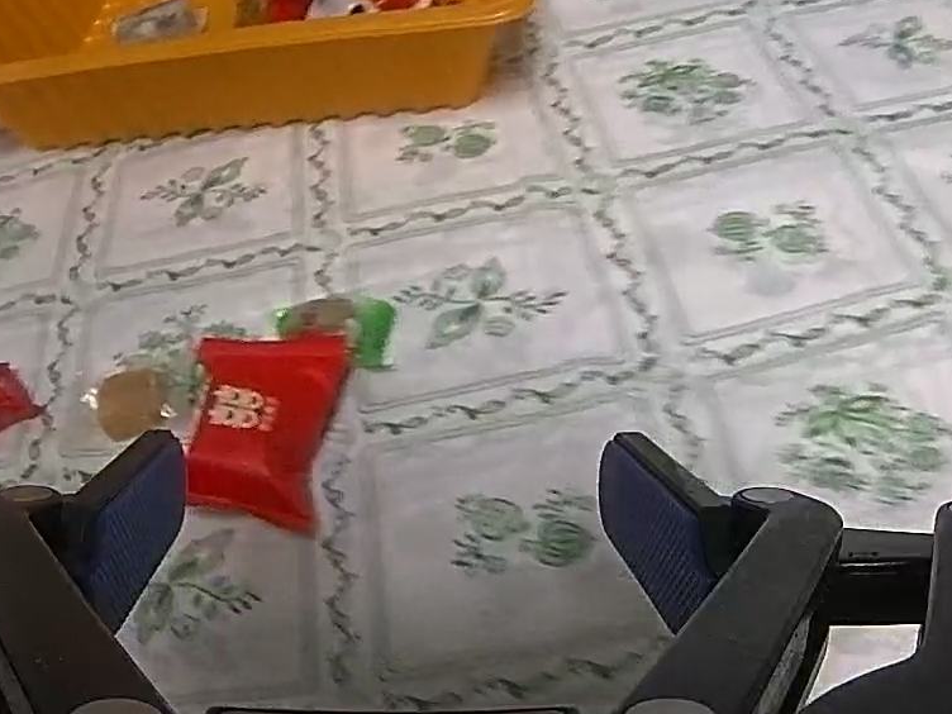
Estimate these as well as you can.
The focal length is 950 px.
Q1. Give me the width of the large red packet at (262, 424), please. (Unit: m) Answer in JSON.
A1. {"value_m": 0.038}

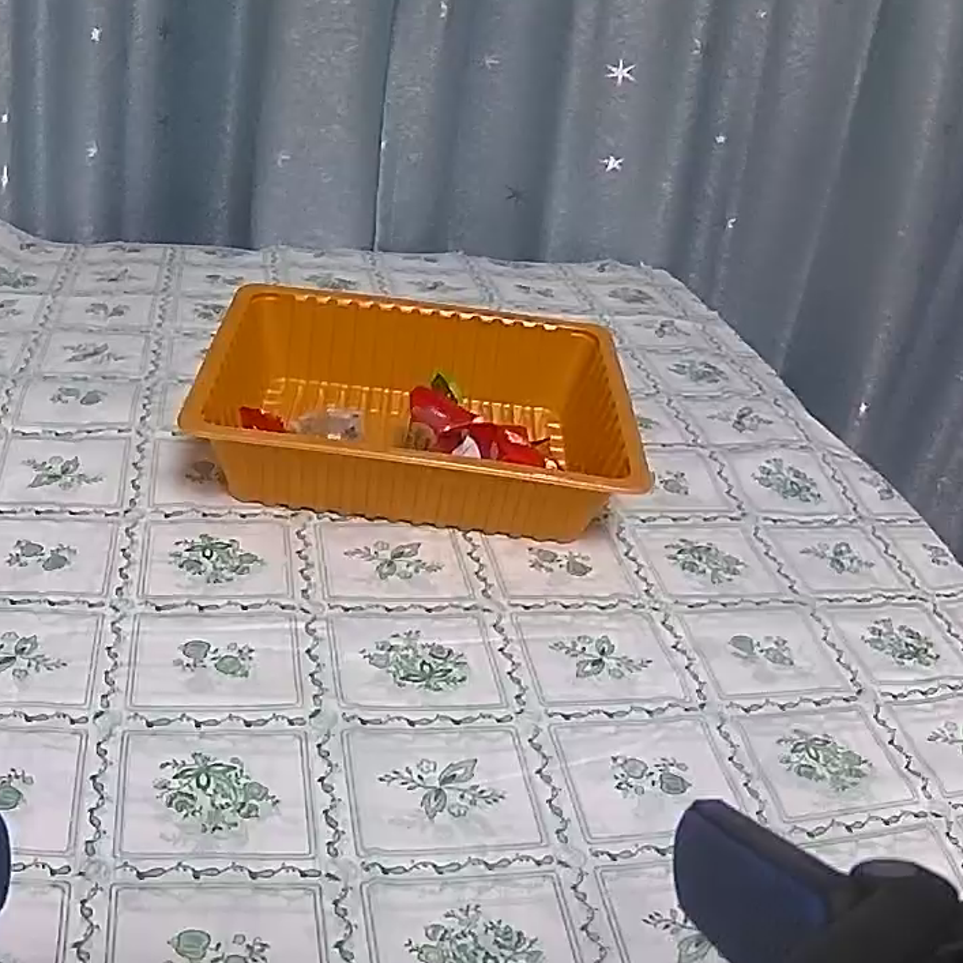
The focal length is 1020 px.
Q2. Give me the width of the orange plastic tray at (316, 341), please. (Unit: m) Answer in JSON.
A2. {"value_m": 0.274}

